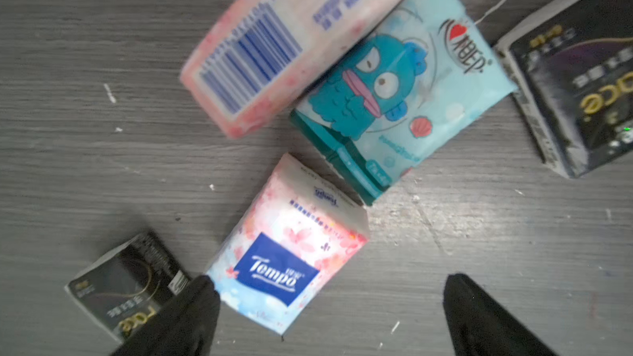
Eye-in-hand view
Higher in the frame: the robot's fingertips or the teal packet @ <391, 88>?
the teal packet @ <391, 88>

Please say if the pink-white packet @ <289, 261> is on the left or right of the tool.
left

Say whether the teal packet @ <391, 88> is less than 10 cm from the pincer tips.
yes

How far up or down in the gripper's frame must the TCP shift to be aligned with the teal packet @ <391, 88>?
6.0 cm up

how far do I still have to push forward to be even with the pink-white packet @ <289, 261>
2.4 cm

